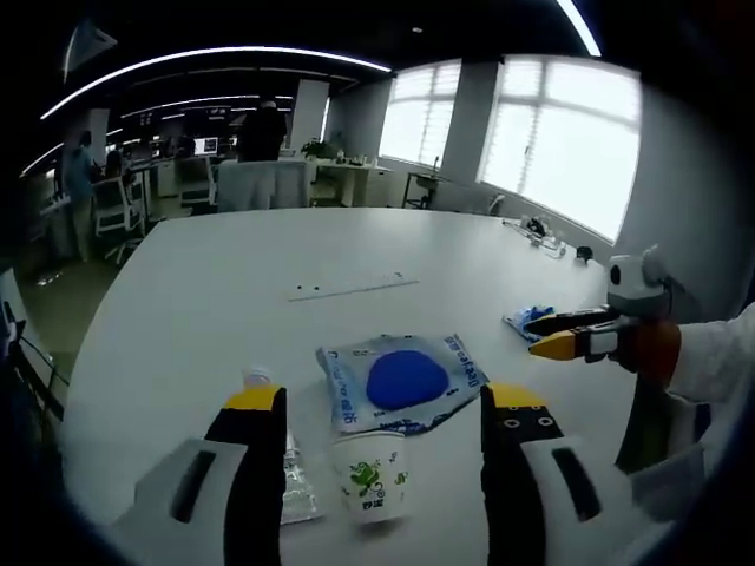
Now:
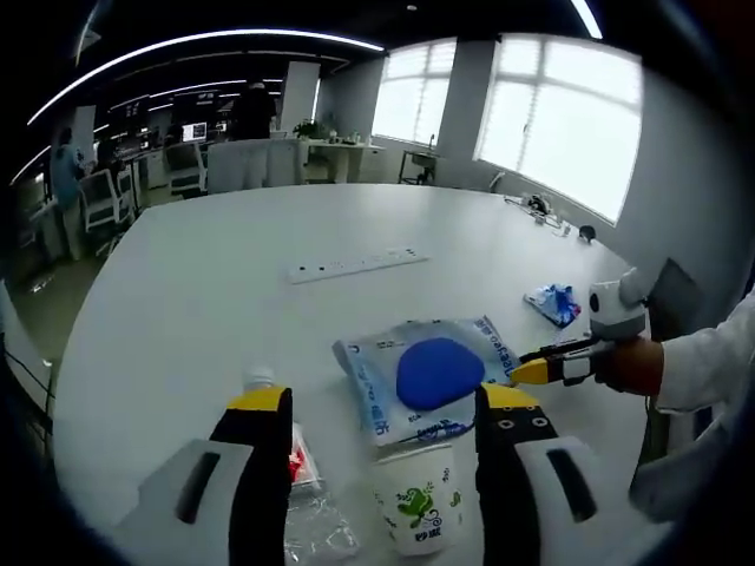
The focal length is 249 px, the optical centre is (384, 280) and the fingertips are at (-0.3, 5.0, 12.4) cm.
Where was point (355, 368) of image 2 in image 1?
[331, 369]
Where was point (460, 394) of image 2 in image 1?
[424, 398]
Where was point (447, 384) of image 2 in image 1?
[412, 389]
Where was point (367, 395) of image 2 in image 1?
[339, 391]
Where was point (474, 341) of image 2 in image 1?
[441, 355]
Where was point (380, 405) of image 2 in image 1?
[350, 400]
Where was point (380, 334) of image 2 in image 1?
[356, 344]
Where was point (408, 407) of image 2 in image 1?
[376, 405]
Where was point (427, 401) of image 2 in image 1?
[392, 401]
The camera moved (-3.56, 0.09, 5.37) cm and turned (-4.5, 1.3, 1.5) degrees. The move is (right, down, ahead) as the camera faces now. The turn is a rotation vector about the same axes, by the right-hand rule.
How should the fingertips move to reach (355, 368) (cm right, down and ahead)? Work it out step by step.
Same point in image 1: (331, 369)
Lens distortion: too large to triangulate
Estimated depth ≈ 20.9 cm
Right of the camera ≈ -2.6 cm
Down from the camera ≈ 7.8 cm
From the fingertips = (right, down, depth) − fingertips = (-2.6, 7.8, 20.9) − (-0.3, 5.0, 12.4) = (-2.3, 2.8, 8.5) cm
Would closing now pinch that exact spot? no
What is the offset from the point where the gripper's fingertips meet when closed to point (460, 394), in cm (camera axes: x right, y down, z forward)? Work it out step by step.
Same point in image 1: (424, 398)
Lens distortion: too large to triangulate
Estimated depth ≈ 23.2 cm
Right of the camera ≈ 8.0 cm
Down from the camera ≈ 12.0 cm
From the fingertips = (right, down, depth) − fingertips = (8.0, 12.0, 23.2) − (-0.3, 5.0, 12.4) = (8.3, 7.0, 10.8) cm
Would closing now pinch that exact spot? no
